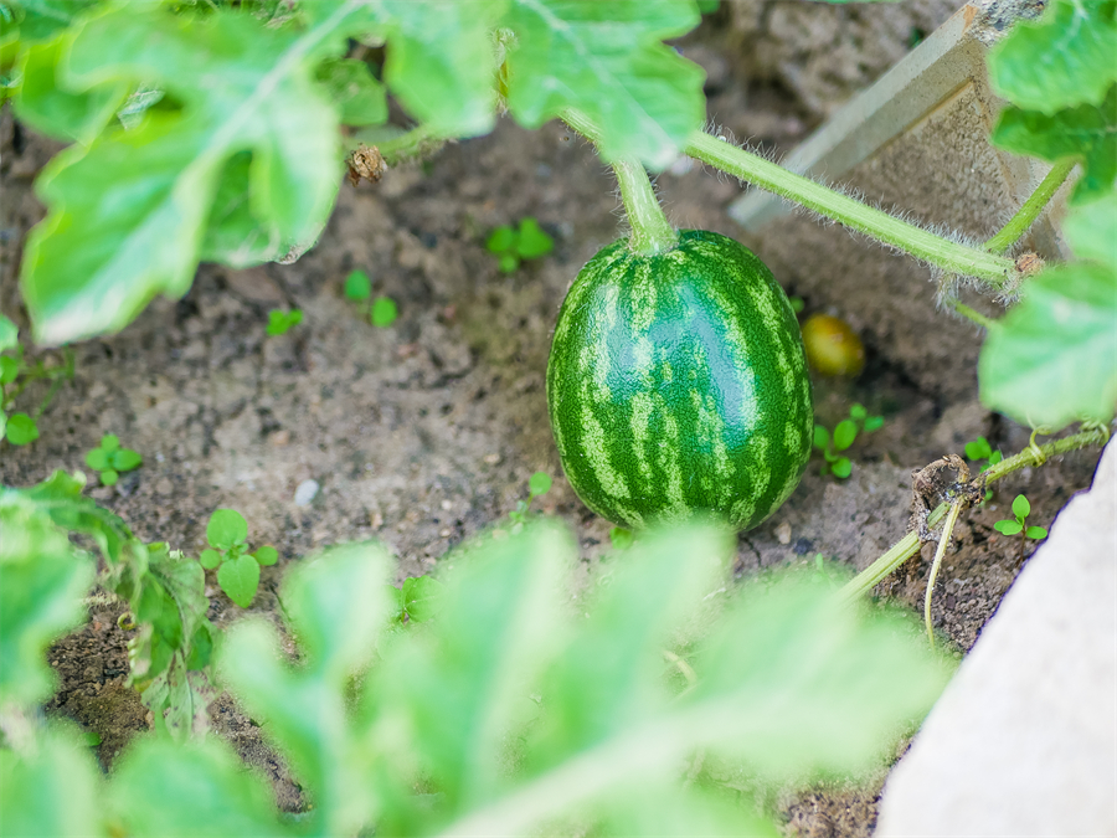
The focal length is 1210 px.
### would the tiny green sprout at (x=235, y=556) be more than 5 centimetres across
No

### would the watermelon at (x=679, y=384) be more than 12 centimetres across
No

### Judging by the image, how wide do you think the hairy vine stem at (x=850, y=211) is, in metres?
Around 0.008 metres

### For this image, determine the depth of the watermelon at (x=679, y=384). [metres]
Around 0.383 metres

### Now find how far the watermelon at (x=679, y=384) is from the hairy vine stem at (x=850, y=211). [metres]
Around 0.075 metres

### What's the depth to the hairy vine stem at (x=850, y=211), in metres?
Around 0.374 metres

